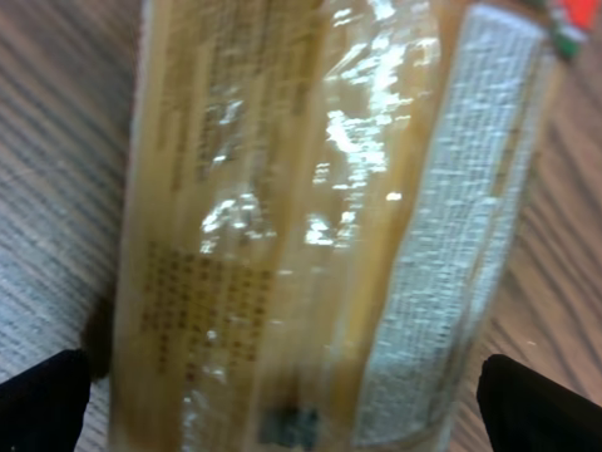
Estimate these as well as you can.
What's the camera depth reading for pixel (358, 342) (cm)?
7.0 cm
How far off is pixel (188, 426) from pixel (341, 319) (cm)?
3.4 cm
Camera-to-pixel (601, 104) range (cm)?
10.6 cm
Let me know whether pixel (341, 319) is farther from the camera than 3 cm.
yep
Estimate how far pixel (601, 104) lies from pixel (358, 342) in the physical scene. Answer in cm.
9.2 cm
What's the camera's distance to pixel (404, 148) (cm)?
6.2 cm
Please tell me the depth of pixel (316, 324) as seen from the camera. Answer in cm.
6.7 cm
Pixel (126, 171) — depth (cm)?
8.8 cm
